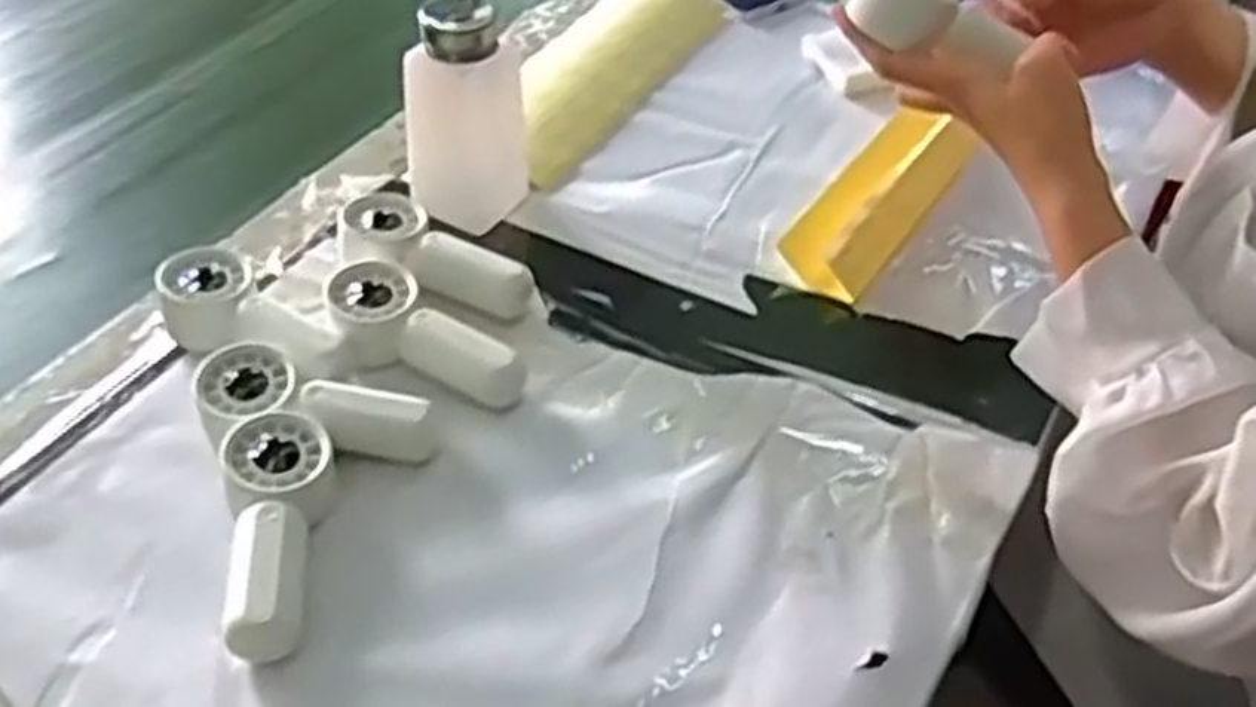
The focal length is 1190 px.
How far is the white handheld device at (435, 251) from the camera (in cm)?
63.8
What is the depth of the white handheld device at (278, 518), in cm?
50.3
